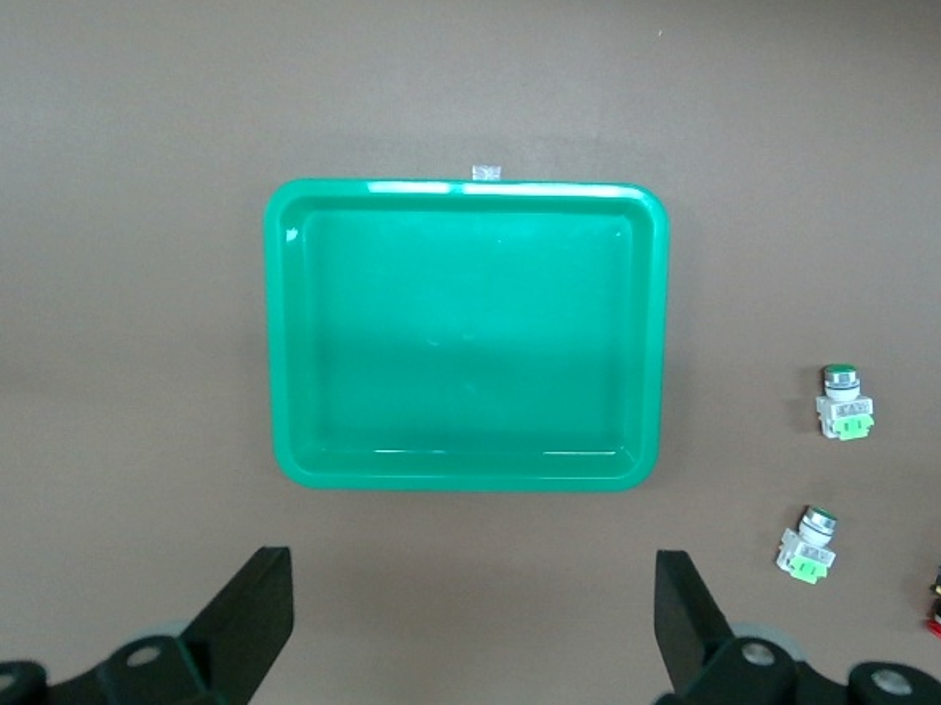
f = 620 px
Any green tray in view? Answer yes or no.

Yes.

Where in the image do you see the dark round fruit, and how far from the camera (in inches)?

No dark round fruit visible.

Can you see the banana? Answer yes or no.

No.

